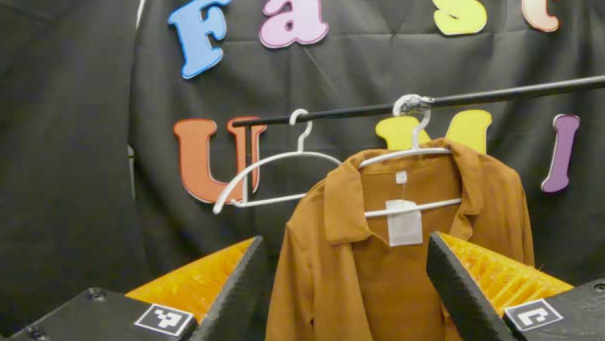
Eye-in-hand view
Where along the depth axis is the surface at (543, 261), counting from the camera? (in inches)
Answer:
30 in
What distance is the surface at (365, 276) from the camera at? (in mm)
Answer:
469 mm
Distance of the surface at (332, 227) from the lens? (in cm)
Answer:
43 cm
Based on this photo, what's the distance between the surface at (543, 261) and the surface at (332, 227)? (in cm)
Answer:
81 cm
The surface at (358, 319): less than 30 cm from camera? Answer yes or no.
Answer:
No
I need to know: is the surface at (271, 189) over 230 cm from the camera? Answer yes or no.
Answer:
No
